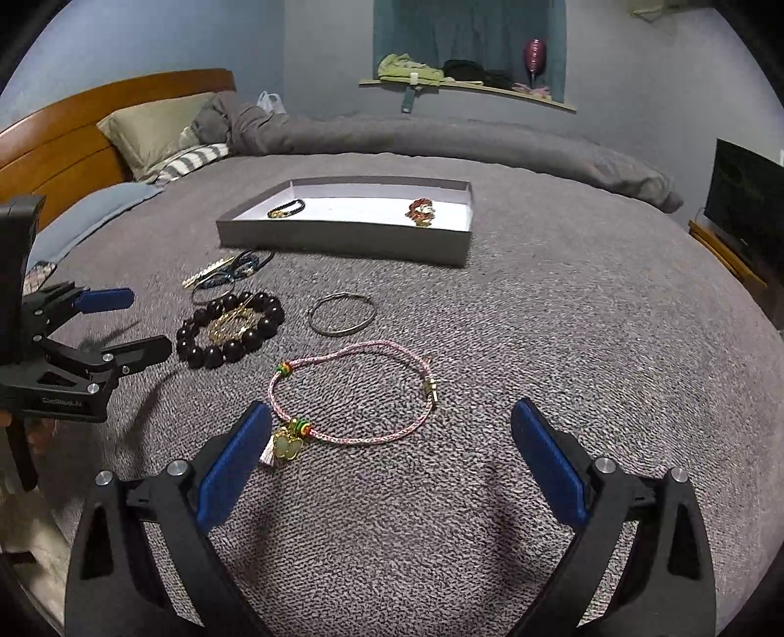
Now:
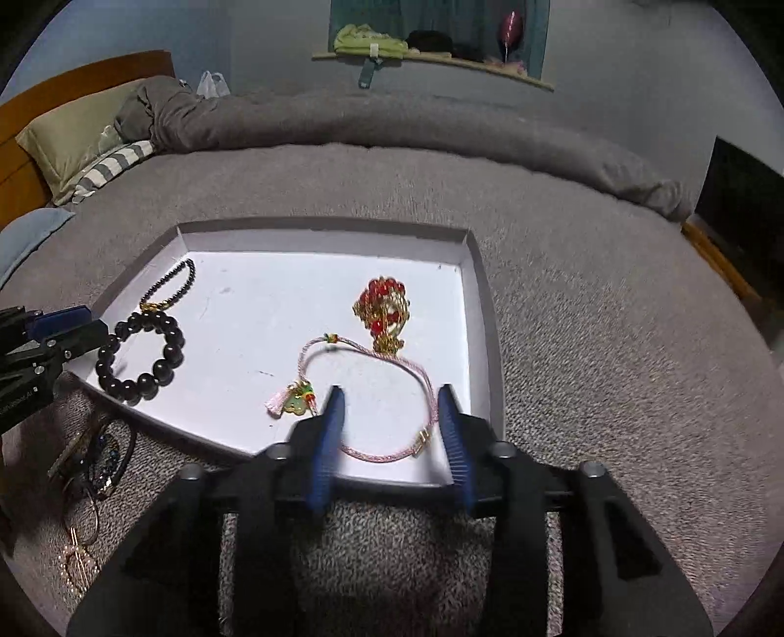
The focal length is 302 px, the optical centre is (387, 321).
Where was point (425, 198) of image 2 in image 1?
hidden
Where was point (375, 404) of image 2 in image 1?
hidden
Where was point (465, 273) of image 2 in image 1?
[468, 209]
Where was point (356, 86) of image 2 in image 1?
[399, 111]
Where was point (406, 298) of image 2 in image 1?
[433, 208]
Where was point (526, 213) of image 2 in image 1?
[519, 191]
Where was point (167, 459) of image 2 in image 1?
[298, 257]
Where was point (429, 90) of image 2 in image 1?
[464, 115]
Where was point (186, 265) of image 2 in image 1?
[297, 203]
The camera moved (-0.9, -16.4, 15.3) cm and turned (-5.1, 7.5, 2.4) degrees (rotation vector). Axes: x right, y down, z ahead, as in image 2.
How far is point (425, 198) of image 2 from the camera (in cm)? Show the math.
In image 1: hidden, so can't triangulate
Estimated depth ~ 37.0 cm
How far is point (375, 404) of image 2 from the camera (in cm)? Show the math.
In image 1: hidden, so can't triangulate
Estimated depth ~ 16.0 cm
